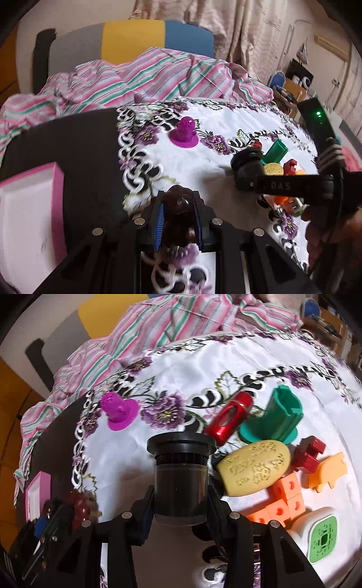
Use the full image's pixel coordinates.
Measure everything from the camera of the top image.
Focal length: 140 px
If you stretched a string from the dark tabletop at pixel (86, 147) straight to the white floral cloth at pixel (192, 163), how long would it be?
A. 7.6 inches
B. 4.2 inches
C. 2.4 inches
D. 13.6 inches
=> A.
Tell me the width of the magenta perforated dome at pixel (185, 133) in the real world.
A. 2.1 inches
B. 3.2 inches
C. 1.4 inches
D. 4.9 inches
=> A.
Of the two, the dark maroon figurine at pixel (180, 215) and the dark tabletop at pixel (86, 147), which is closest to the camera?
A. the dark tabletop
B. the dark maroon figurine
=> B.
What's the camera's distance to the cylinder at pixel (276, 151)?
A. 15.2 inches
B. 9.2 inches
=> B.
